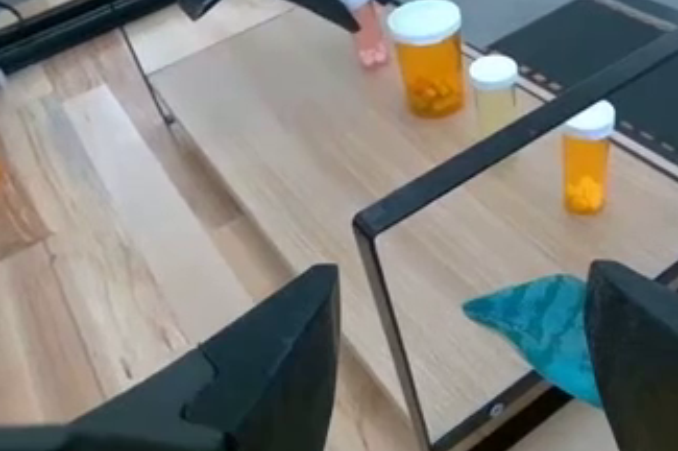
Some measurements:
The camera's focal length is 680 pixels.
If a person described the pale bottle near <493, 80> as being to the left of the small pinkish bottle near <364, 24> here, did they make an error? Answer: yes
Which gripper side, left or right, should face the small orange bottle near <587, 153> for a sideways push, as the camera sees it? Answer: right
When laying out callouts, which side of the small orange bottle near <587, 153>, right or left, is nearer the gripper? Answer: left
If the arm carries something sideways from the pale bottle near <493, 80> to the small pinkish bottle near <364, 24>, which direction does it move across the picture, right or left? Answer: left
